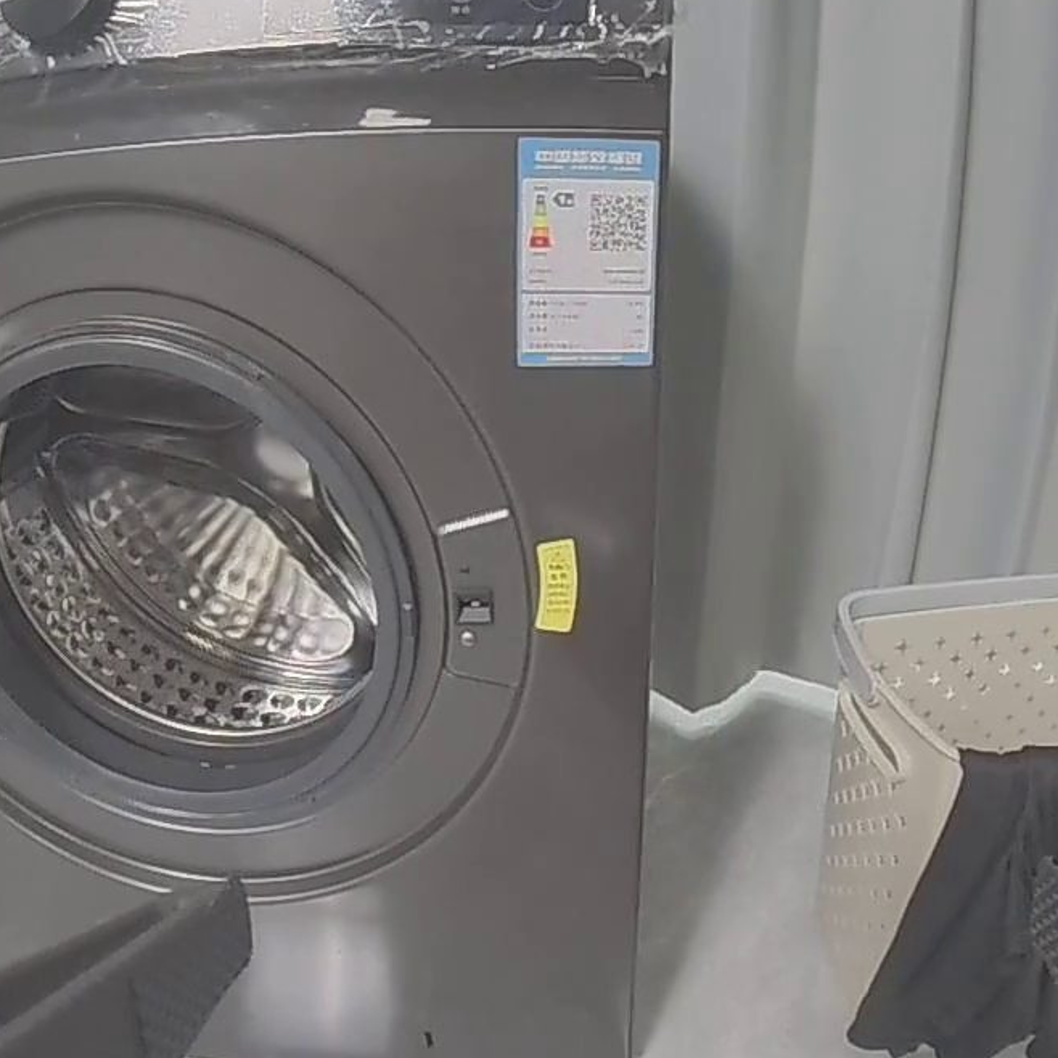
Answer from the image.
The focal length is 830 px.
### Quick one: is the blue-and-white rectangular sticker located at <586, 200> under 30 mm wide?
No

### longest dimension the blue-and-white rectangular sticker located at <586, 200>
109 mm, roughly.

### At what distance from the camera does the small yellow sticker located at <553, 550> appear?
Roughly 443 mm.

